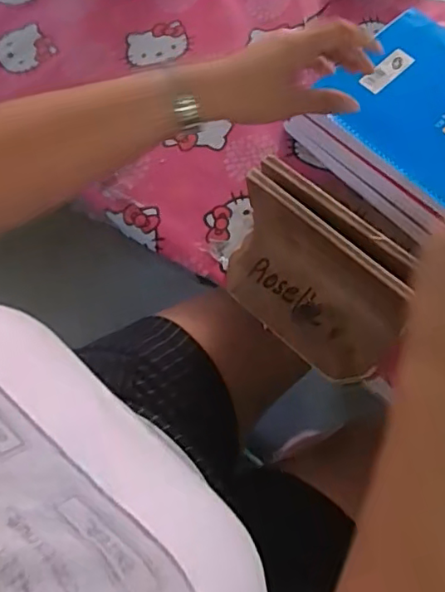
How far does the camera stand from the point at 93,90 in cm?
39.7

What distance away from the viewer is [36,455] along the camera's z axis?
0.27 meters

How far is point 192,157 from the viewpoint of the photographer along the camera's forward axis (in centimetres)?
64.6

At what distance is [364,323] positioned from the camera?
1.785 ft

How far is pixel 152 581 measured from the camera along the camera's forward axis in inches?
9.93

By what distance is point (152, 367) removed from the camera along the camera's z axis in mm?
575

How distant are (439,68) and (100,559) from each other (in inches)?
21.98

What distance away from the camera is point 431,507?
34.0cm

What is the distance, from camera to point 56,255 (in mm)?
1344

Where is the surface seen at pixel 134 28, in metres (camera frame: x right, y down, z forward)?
(-0.118, -0.359, 0.702)

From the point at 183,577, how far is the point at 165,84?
0.985 feet

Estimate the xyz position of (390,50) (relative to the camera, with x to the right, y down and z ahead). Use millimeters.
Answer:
(196, -290, 580)

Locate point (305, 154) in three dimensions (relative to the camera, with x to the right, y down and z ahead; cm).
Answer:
(9.8, -16.9, 62.1)

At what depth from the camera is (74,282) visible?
133.6 centimetres

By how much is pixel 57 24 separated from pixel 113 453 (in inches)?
25.12
